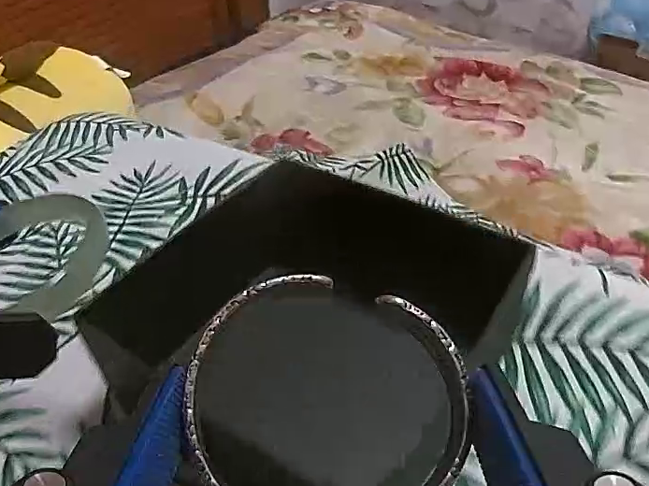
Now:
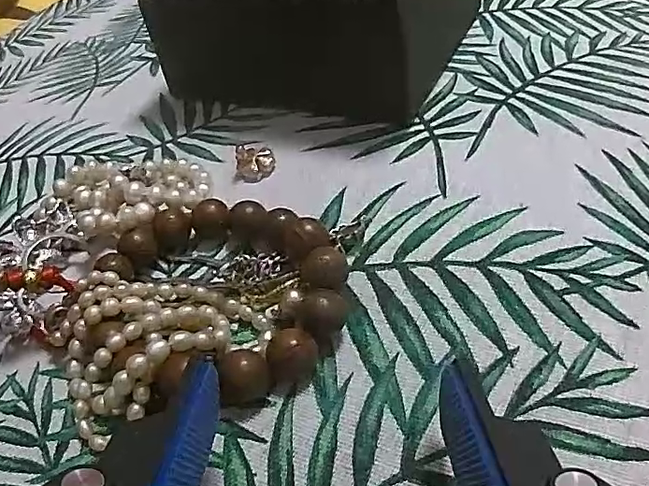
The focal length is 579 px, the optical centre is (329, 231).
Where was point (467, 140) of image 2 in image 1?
out of view
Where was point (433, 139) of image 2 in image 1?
out of view
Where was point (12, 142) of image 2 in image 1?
out of view
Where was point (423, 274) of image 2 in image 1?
out of view
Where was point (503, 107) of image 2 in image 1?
out of view
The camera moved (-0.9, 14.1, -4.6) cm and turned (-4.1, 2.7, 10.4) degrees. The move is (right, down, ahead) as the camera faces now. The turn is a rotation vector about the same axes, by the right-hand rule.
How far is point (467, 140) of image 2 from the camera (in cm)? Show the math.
Match in image 1: out of view, so can't triangulate
Depth by eye ≈ 21.7 cm
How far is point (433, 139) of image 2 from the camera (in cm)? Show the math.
Match in image 1: out of view, so can't triangulate
Depth by eye ≈ 22.1 cm
